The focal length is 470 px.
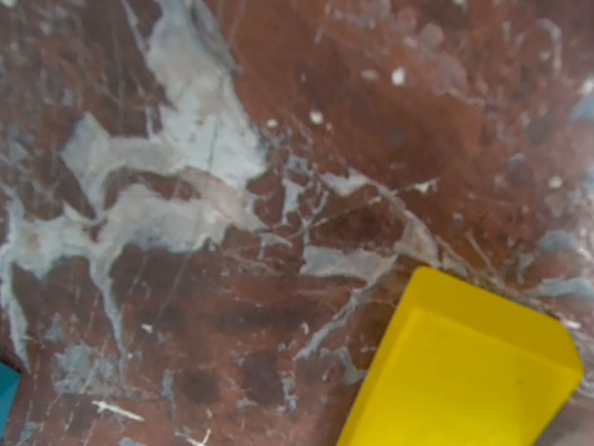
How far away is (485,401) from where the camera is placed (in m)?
0.075

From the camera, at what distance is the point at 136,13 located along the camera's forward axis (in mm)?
83

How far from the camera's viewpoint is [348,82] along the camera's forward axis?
77 millimetres

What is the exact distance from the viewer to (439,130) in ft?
0.250

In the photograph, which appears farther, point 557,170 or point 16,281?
point 16,281

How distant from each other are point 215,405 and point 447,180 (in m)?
0.073

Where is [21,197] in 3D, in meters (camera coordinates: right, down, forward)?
(-0.054, -0.004, 0.104)

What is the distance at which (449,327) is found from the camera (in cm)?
7.2

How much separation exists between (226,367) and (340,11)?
0.237ft

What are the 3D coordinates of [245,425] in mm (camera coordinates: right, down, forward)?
(-12, 45, 113)

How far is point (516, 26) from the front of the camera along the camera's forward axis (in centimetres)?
6.8

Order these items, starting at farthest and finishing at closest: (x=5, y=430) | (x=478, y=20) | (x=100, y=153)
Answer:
(x=5, y=430), (x=100, y=153), (x=478, y=20)

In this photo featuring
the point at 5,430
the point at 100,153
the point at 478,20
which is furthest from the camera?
the point at 5,430

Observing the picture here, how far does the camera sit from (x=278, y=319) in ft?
0.324

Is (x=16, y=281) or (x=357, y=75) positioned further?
(x=16, y=281)

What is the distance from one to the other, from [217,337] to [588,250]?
0.248ft

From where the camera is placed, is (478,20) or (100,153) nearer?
(478,20)

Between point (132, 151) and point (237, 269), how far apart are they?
2.8cm

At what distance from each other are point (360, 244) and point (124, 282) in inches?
2.03

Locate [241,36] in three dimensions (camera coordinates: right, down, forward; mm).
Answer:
(-8, -27, 80)

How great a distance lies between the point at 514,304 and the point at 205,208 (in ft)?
0.196

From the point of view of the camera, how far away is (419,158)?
7.9 cm

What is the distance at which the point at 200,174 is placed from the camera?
9.1 cm
